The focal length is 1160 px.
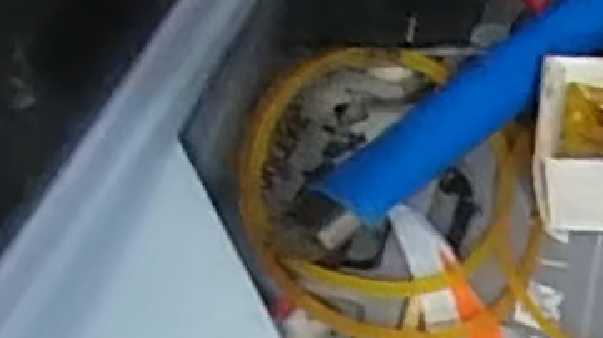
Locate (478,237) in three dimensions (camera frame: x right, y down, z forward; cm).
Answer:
(2.7, 1.1, 17.7)

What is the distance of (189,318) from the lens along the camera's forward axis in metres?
0.15

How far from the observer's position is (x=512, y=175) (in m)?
0.18

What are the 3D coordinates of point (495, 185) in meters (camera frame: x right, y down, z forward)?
(0.031, 0.003, 0.183)

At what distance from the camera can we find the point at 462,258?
174mm

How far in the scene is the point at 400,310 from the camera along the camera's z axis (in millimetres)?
168

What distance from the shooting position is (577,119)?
0.18 metres

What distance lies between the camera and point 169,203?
163 mm

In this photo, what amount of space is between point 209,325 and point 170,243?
0.01 m

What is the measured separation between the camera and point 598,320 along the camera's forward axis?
16.6 cm

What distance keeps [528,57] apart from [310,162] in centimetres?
3.9

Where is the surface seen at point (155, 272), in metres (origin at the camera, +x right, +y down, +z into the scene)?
(-0.020, 0.014, 0.158)

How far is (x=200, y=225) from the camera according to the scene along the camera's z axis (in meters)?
0.16

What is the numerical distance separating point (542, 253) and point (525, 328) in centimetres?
1.3

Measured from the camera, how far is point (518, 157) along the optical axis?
0.609 ft
